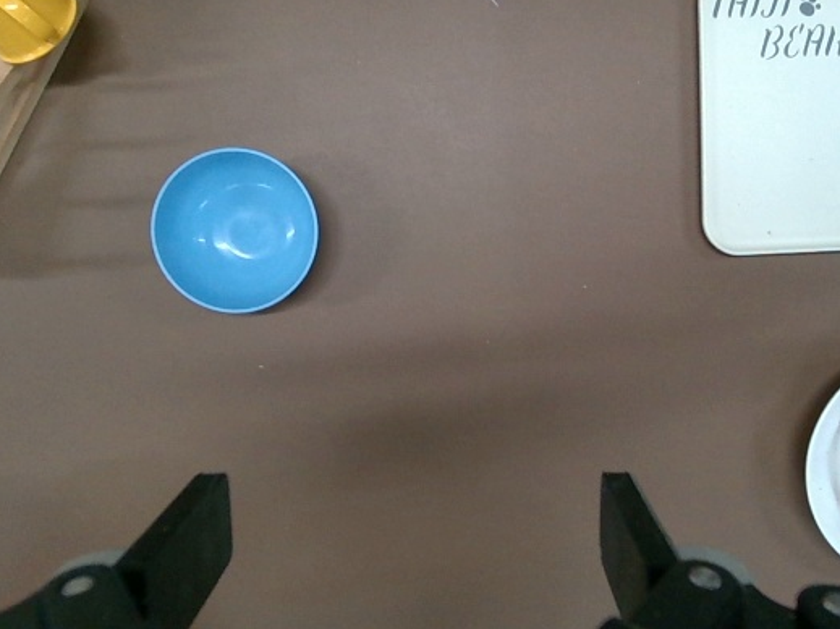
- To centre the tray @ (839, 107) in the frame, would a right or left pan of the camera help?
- right
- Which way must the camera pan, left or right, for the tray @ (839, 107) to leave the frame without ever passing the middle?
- left
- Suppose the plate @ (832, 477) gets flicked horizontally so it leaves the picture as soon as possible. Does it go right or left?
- right
